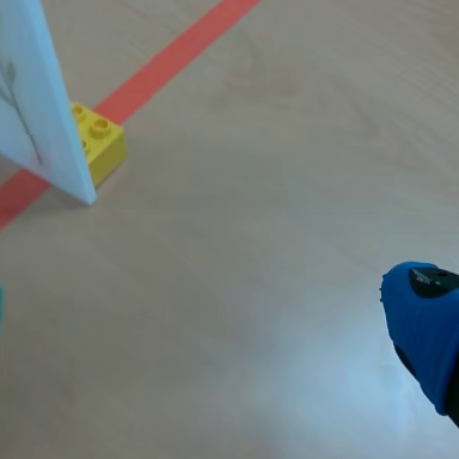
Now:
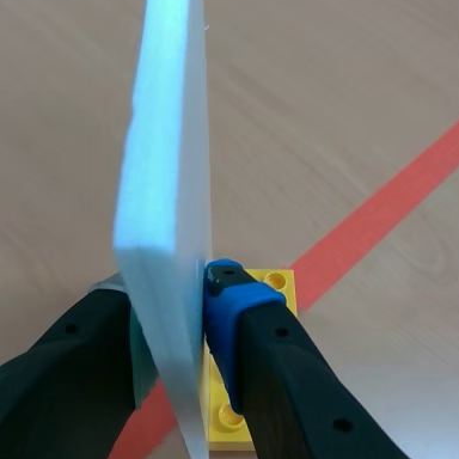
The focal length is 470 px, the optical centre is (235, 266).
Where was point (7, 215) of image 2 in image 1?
out of view
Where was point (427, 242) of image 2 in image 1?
[251, 39]
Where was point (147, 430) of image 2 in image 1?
[29, 190]
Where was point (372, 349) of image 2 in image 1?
[202, 117]
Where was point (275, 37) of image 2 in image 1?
out of view
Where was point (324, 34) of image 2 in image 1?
out of view
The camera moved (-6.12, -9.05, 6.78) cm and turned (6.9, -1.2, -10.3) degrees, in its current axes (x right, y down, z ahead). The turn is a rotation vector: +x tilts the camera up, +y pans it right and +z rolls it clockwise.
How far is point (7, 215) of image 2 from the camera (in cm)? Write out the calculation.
In image 1: out of view, so can't triangulate
Depth ≈ 21.9 cm
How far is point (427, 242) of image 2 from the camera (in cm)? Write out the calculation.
In image 1: (251, 39)
Lens distortion: small
With the camera's turn undone = (251, 39) rotated by (-6.9, 1.2, 10.3) degrees = (293, 112)
Shift in x = 293 - 427 = -134 px
Pixels from centre = 293 - 235 = 58 px
Depth = (focal length × move right - pixels from centre × move ahead) / shift = (470 × (-6.12) - 58 × 6.78) / (-134) = (-2876.4 - 393.24) / (-134) = -3269.64 / (-134) = 24.4 cm
